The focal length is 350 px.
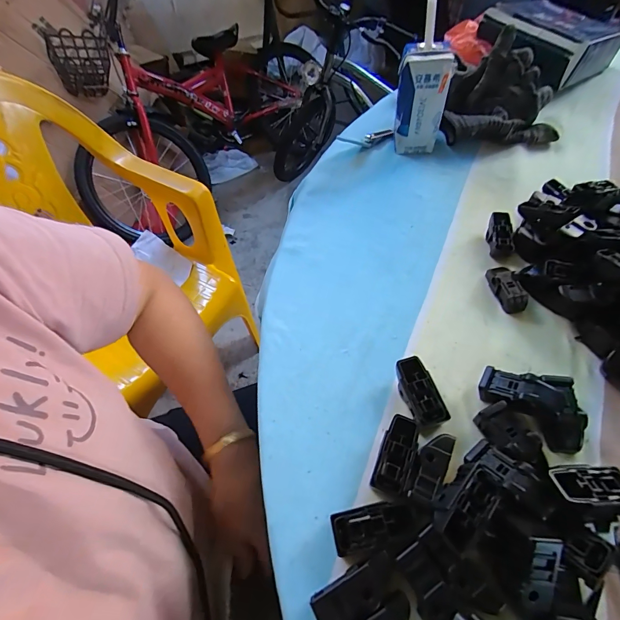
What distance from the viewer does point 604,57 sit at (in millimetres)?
497

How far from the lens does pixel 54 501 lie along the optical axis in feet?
0.550

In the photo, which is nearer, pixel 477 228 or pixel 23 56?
pixel 477 228

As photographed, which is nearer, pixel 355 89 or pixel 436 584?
pixel 436 584

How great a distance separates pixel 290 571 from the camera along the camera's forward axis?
0.687ft

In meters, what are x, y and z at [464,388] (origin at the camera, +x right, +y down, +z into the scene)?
(0.116, 0.059, 0.265)

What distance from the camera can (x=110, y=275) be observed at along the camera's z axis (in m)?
0.283

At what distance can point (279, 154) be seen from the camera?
1831 mm

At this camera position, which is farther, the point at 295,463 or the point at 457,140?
the point at 457,140

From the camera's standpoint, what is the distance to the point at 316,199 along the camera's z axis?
39.2 centimetres

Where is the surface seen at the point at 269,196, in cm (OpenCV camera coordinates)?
(-19.7, -55.4, 171.9)

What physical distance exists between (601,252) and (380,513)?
0.254 metres

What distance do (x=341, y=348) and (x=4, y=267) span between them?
22.7 centimetres

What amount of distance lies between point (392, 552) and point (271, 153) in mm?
1896

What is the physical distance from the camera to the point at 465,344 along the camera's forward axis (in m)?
0.284

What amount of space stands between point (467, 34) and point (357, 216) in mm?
355

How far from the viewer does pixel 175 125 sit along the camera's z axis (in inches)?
61.78

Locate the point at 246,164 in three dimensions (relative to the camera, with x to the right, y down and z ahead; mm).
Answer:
(-334, -763, 1846)

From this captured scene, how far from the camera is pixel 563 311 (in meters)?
0.292

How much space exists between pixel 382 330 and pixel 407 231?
0.124 meters

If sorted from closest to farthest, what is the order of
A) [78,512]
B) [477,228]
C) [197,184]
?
[78,512], [477,228], [197,184]

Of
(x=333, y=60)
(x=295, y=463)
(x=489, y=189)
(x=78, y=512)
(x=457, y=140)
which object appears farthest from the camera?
(x=333, y=60)

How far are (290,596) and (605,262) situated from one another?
31.5 centimetres
